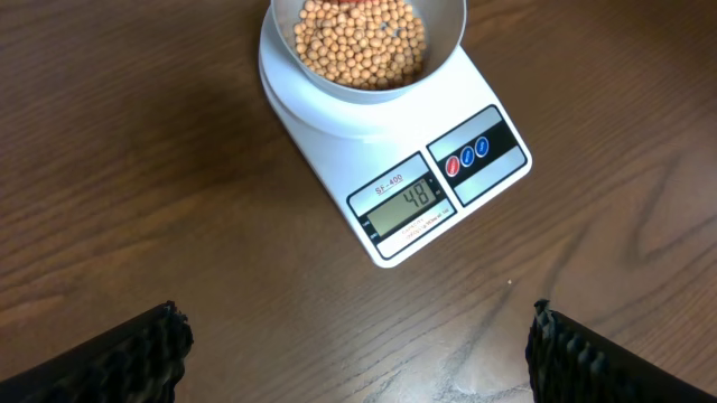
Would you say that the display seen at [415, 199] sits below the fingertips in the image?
No
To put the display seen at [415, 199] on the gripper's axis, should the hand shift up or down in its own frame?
Down
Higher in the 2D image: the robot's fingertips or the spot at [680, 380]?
The robot's fingertips
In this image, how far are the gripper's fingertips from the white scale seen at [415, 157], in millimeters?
194 mm
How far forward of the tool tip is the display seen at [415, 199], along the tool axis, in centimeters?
17.5 cm
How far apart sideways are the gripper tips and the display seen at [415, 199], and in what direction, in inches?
Right by 1.6 in
